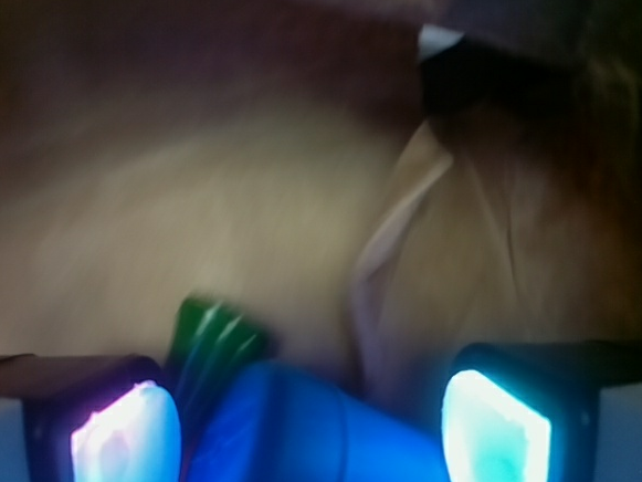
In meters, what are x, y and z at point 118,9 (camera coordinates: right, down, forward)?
(-0.041, -0.048, 0.069)

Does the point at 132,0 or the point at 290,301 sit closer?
the point at 132,0

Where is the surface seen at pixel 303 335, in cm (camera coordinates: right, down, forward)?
(-0.4, 2.4, 9.4)

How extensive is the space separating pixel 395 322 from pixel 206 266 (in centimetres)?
5.1

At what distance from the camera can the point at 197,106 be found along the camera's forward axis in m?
0.09

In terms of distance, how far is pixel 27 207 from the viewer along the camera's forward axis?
0.08 meters

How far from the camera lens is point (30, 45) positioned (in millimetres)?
67

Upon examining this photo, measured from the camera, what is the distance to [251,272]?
9.4 centimetres

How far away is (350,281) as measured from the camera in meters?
0.10

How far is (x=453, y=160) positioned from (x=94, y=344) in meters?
0.10

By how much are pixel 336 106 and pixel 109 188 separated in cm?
6.2

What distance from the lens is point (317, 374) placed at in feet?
0.30

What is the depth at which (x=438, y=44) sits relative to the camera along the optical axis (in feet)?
0.31

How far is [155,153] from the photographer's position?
0.295 ft

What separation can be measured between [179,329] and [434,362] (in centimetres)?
6.7

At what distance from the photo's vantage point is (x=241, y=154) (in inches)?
3.74

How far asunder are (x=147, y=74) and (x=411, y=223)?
0.243 feet

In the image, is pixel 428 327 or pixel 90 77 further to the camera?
pixel 428 327

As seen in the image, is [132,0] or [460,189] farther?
[460,189]

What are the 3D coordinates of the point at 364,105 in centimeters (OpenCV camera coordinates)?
(1.2, -3.6, 9.8)

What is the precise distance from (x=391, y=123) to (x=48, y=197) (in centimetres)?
9.1
